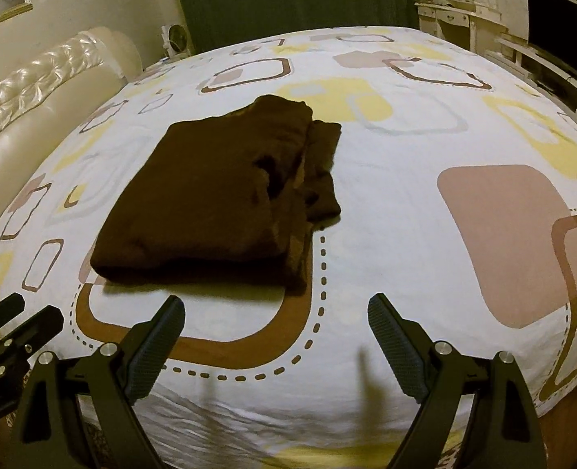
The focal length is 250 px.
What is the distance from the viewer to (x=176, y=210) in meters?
0.172

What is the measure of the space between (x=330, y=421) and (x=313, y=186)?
0.169m

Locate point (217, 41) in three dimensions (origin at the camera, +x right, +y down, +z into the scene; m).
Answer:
(-0.783, -2.199, 2.132)

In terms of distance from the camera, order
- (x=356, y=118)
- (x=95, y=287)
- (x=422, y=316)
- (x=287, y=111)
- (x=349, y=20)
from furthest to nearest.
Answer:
(x=349, y=20), (x=356, y=118), (x=287, y=111), (x=95, y=287), (x=422, y=316)

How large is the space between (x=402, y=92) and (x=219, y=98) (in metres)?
0.365

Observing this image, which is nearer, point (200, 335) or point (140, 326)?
point (140, 326)

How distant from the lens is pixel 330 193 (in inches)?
8.10

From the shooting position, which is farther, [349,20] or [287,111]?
[349,20]

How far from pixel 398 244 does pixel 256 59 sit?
791mm

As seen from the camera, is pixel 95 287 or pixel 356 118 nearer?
pixel 95 287

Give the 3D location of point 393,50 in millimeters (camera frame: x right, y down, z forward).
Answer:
(334, -561, 568)

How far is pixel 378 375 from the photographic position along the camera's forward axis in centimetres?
12.2

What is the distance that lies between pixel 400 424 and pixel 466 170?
24.0 centimetres

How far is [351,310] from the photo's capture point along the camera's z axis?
0.495 ft

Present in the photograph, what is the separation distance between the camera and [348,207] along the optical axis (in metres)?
0.207

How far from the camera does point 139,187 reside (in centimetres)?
20.9

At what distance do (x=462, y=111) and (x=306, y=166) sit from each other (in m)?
0.307

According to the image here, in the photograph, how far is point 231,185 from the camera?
16.8cm

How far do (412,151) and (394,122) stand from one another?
71mm

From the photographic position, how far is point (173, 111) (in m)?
0.480

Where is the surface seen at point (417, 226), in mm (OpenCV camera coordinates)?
(104, -6, 182)

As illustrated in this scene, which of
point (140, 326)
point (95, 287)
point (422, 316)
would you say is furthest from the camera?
point (95, 287)

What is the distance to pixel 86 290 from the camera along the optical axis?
192 millimetres
